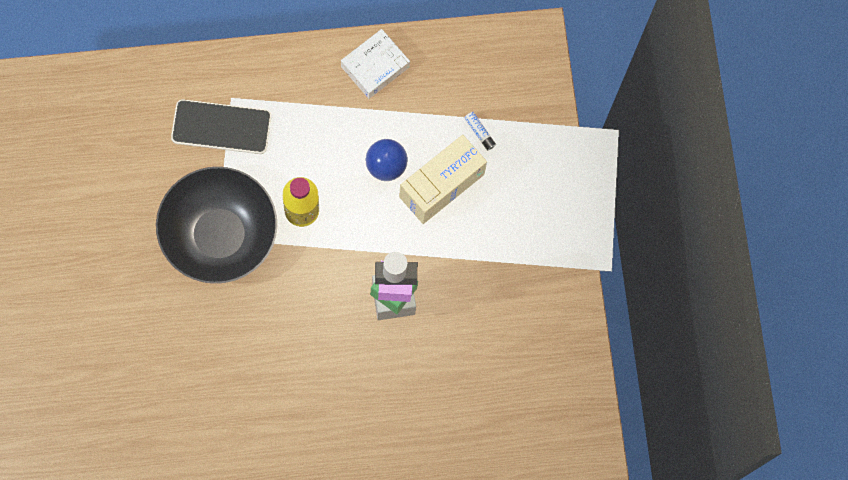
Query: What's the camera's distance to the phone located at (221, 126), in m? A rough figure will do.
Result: The depth is 2.9 m.
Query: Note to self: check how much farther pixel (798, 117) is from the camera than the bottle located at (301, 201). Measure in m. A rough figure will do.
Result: Pixel (798, 117) sits 0.9 m further back.
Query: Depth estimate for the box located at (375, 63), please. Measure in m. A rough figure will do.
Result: Close to 2.9 m.
